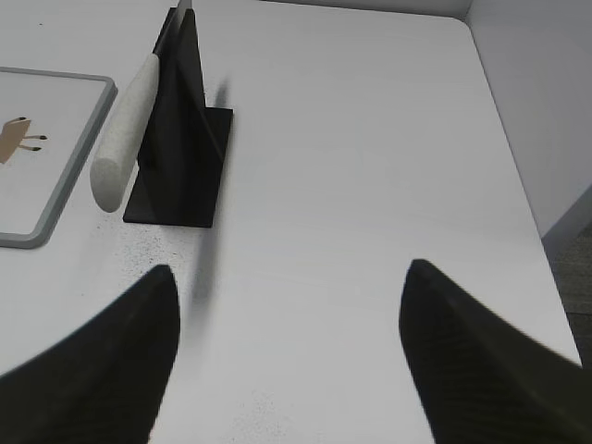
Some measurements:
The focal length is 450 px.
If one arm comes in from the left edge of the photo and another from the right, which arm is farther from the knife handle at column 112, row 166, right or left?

right

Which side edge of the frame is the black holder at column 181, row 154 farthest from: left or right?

right

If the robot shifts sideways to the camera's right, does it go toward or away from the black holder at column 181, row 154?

away from

